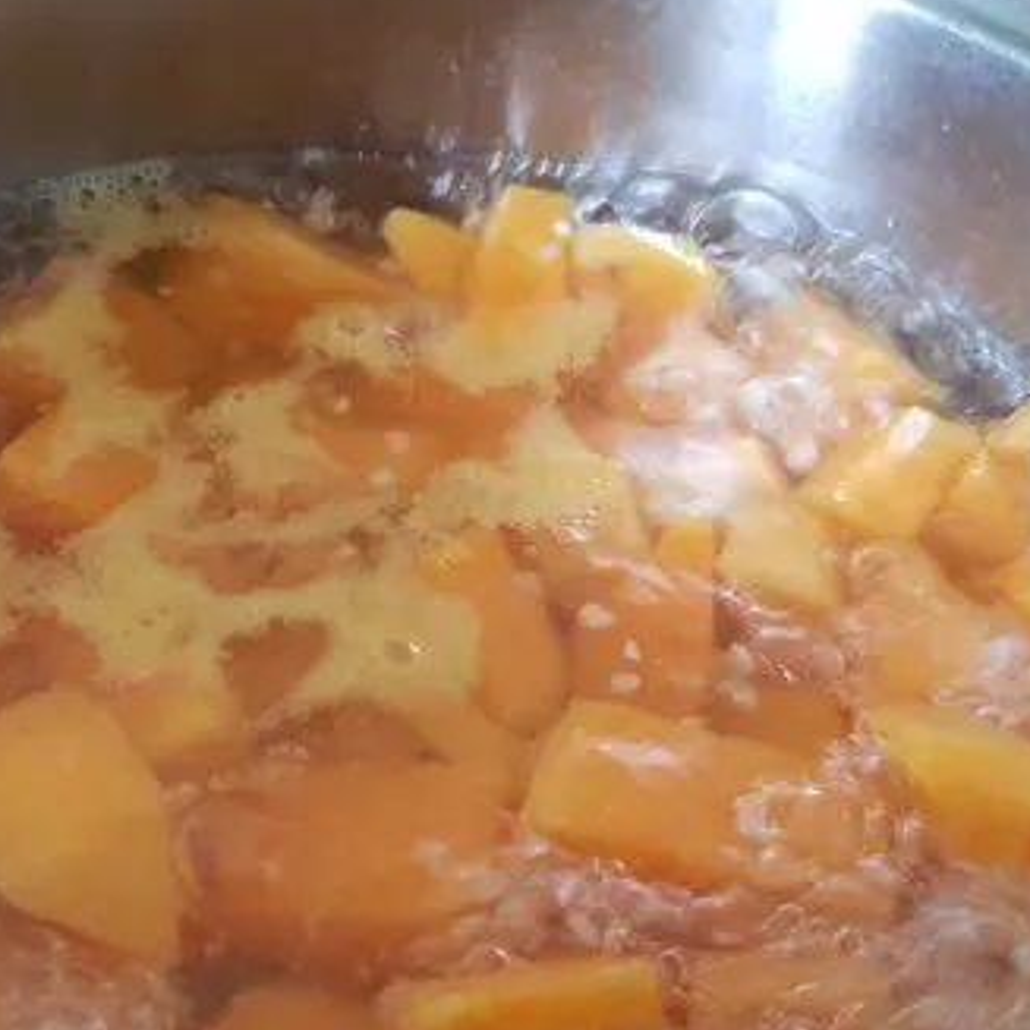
(1) Estimate the physical length of the diced sweet potato located at (694, 804) from the picture.
Solution: 42 millimetres
(2) What distance separates the diced sweet potato located at (694, 804) from the camera?
Solution: 392 millimetres
